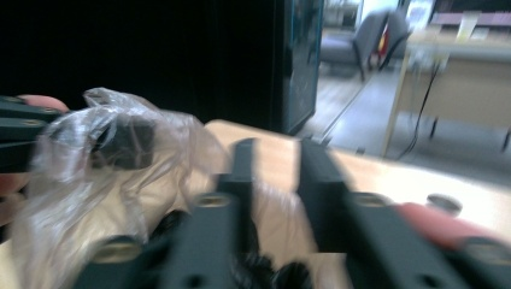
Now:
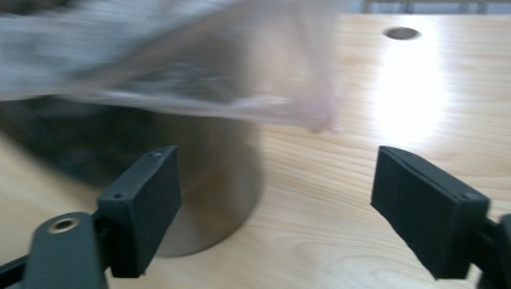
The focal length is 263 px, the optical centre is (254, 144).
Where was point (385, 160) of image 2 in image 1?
on the gripper
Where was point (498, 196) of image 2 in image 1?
out of view
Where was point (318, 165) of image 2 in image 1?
out of view
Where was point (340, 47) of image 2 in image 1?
hidden
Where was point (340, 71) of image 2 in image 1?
hidden
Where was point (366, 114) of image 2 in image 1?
out of view
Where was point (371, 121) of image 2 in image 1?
out of view
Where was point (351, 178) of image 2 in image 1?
out of view
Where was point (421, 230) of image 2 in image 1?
on the gripper
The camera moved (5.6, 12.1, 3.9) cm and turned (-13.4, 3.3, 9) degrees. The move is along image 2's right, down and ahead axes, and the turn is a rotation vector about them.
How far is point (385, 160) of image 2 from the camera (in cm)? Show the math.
Same point in image 1: it moves with the camera, so can't triangulate
Depth by eye ≈ 8.8 cm
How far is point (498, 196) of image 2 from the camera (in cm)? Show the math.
Same point in image 1: out of view, so can't triangulate
Depth by eye ≈ 19.6 cm
